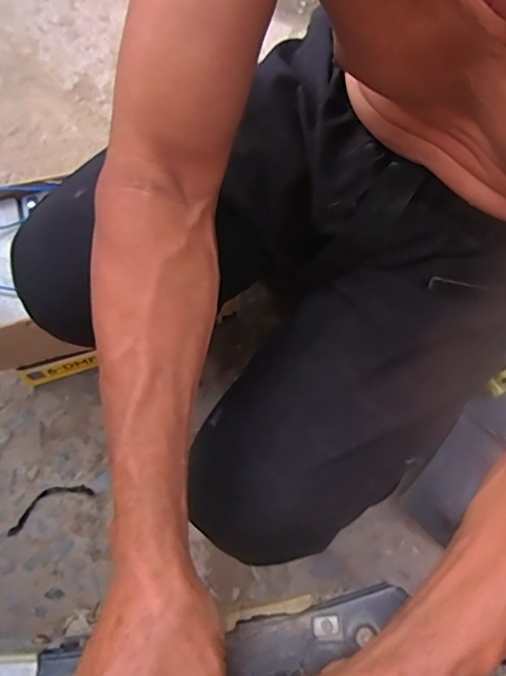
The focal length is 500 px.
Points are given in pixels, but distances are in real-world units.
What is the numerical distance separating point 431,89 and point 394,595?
34.4 centimetres

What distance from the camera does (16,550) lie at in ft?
2.21

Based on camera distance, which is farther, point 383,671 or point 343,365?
point 343,365

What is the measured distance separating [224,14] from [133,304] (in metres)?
0.17

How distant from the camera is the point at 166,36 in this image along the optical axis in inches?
9.85

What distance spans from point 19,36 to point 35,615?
1017mm

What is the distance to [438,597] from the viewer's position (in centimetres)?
32.0

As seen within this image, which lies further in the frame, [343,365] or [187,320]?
[343,365]

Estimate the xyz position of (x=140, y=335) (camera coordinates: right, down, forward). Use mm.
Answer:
(-70, -2, 315)

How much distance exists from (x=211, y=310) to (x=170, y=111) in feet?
0.44

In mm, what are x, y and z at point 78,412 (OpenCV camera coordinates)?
(-248, 103, 732)

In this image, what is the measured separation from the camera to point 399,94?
308 millimetres

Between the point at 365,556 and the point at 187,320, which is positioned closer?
the point at 187,320

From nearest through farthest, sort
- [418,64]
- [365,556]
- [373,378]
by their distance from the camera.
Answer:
1. [418,64]
2. [373,378]
3. [365,556]

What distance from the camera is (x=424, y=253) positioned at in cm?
41.6

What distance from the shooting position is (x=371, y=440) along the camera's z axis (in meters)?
0.41

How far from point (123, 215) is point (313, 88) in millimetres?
232

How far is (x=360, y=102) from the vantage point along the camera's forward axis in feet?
1.30

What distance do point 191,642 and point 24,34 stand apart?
1125 millimetres

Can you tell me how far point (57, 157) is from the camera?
88.4 centimetres

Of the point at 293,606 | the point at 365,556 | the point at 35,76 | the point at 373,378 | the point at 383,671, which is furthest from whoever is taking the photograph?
the point at 35,76

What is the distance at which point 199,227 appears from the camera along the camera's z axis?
0.34 meters

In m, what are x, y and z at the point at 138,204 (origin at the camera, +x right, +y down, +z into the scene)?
(-0.071, -0.083, 0.307)
